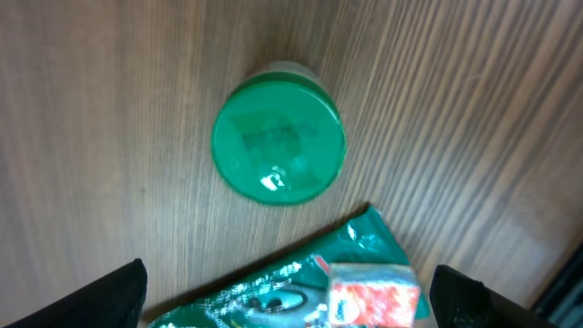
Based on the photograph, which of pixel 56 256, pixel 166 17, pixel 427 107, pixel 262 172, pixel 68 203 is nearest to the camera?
pixel 262 172

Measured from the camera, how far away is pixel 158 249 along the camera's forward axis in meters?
0.280

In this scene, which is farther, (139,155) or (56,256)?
(56,256)

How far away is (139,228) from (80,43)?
0.158m

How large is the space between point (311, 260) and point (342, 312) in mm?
51

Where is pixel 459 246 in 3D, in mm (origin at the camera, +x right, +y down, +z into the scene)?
(158, 77, 271)

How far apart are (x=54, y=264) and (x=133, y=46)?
24.0 cm

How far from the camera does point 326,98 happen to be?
13.5 cm

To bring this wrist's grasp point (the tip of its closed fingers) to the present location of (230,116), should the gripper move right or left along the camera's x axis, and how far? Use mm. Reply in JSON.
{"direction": "left", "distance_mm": 26}

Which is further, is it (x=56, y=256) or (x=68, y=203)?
(x=56, y=256)

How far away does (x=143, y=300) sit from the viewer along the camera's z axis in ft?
0.300

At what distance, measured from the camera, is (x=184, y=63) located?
207mm

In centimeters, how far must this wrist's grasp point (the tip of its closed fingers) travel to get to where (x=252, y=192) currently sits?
5.9

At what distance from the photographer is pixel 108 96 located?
21.8cm

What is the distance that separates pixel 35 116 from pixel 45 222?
10.5 centimetres

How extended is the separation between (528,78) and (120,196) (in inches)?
13.05

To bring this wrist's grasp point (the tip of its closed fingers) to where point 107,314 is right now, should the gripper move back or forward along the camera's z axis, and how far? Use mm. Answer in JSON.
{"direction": "back", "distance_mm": 21}

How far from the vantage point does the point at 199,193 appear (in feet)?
0.827

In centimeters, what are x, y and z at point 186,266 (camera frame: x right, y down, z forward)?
(-10.0, 10.1, 28.9)

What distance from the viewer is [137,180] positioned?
24.8cm

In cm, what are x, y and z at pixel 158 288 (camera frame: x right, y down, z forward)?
(-13.4, 12.9, 30.3)

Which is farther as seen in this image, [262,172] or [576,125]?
[576,125]

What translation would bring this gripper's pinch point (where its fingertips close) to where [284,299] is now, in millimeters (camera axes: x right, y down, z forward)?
(-4, 97, 191)

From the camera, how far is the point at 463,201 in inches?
9.86

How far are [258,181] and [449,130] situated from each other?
16.2 cm

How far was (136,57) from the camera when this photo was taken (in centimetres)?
20.6

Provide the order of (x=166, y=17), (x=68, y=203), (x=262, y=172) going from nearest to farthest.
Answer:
(x=262, y=172)
(x=166, y=17)
(x=68, y=203)
